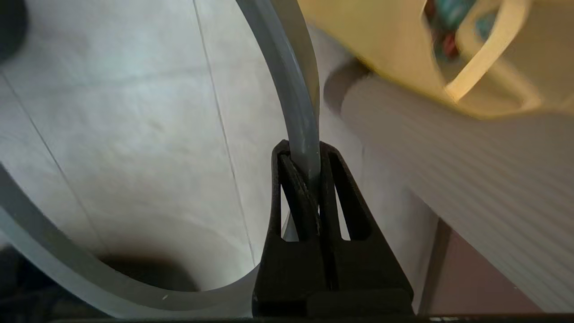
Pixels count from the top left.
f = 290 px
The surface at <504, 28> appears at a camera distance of 23.4 cm.
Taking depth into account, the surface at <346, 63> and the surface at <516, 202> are 41.2 cm apart.
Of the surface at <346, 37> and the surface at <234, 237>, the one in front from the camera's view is the surface at <346, 37>.
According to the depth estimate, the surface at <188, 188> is 61.1 cm from the camera.
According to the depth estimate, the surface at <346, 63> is 56.2 cm from the camera.
